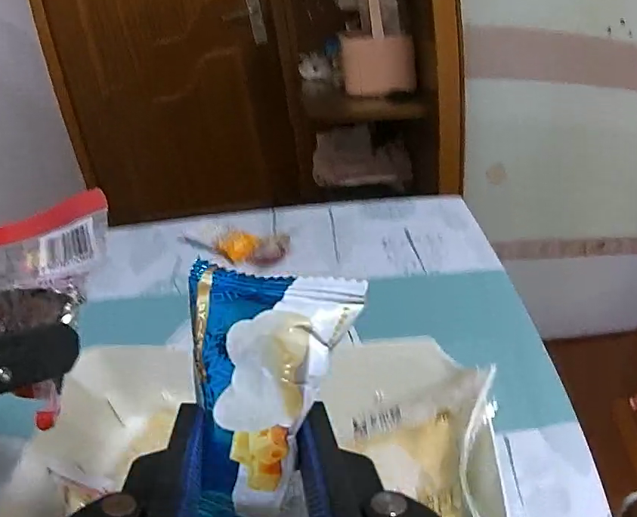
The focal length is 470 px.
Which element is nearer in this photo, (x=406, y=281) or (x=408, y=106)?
(x=406, y=281)

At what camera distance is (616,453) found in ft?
3.163

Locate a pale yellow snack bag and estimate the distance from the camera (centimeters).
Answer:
(414,432), 27.8 centimeters

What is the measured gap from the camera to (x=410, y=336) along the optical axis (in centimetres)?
46.3

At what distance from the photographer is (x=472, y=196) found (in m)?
1.069

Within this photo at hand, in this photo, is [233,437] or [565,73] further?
[565,73]

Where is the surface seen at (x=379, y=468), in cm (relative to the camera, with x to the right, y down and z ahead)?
(4.2, 13.0, 26.8)

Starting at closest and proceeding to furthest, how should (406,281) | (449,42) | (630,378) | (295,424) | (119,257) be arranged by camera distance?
1. (295,424)
2. (406,281)
3. (119,257)
4. (449,42)
5. (630,378)

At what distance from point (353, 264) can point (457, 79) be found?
563mm

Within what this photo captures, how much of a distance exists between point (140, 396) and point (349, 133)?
1302 millimetres

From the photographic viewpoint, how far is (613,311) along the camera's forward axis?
1.264m

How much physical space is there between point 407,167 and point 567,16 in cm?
64.4

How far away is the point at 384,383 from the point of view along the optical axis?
0.346 m

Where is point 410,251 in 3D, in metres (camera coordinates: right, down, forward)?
(0.120, -0.010, 0.592)

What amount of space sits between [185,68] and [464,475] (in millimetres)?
1594

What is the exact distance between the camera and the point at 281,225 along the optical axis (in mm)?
680

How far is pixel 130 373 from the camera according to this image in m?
0.348

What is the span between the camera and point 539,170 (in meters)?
1.028
